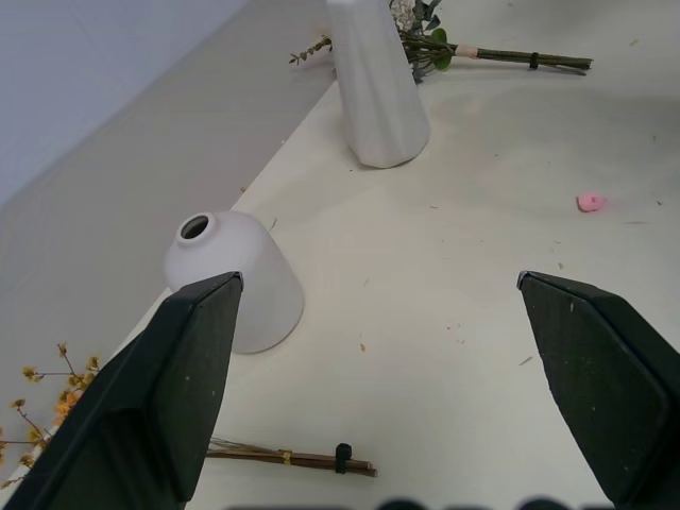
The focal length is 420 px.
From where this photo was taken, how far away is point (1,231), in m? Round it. Point (1,231) sits about 0.53 m away.
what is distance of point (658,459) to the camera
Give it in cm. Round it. Somewhere near 6 cm.
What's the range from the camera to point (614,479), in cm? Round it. The depth is 7 cm.
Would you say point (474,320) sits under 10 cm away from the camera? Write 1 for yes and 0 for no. 0
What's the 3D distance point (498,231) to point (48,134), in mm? That's roughly 626 mm.
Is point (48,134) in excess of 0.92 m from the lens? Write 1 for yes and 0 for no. 0
